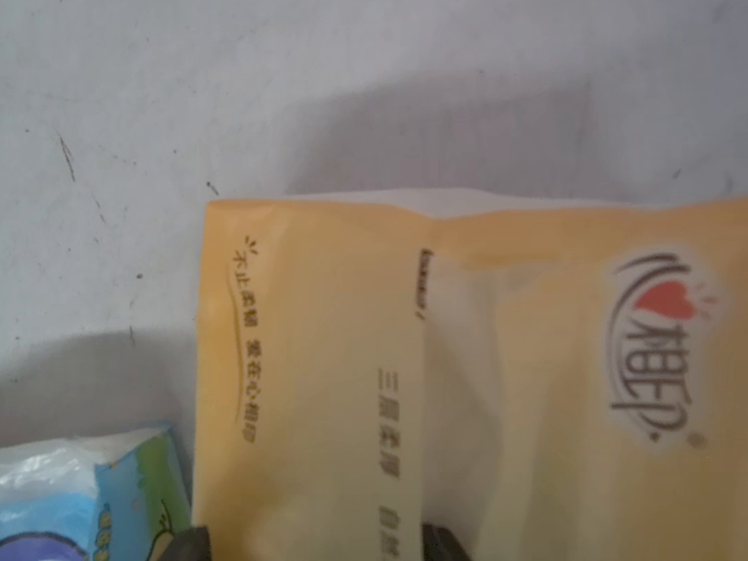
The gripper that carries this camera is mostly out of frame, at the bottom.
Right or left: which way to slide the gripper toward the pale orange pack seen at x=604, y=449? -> right
